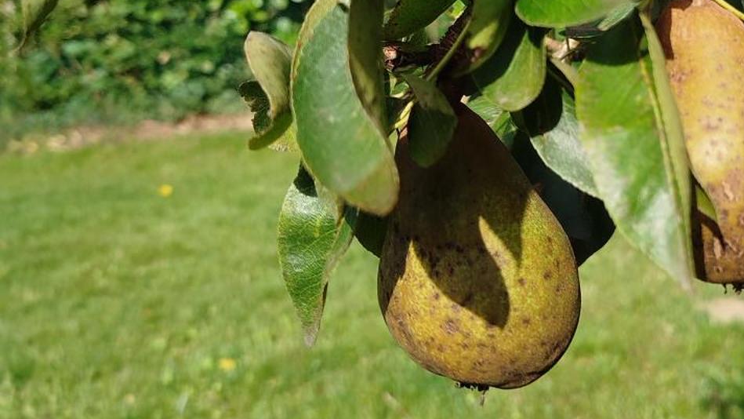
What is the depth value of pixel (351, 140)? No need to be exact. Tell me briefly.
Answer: Measured from the camera, pixel (351, 140) is 0.41 m away.
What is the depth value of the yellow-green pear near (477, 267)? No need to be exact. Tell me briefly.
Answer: Measured from the camera, the yellow-green pear near (477, 267) is 0.51 m away.
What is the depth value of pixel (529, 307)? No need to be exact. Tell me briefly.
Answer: Measured from the camera, pixel (529, 307) is 0.51 m away.
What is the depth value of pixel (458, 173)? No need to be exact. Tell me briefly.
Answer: Measured from the camera, pixel (458, 173) is 0.52 m away.
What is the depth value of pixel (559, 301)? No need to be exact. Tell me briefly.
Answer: Measured from the camera, pixel (559, 301) is 0.52 m away.
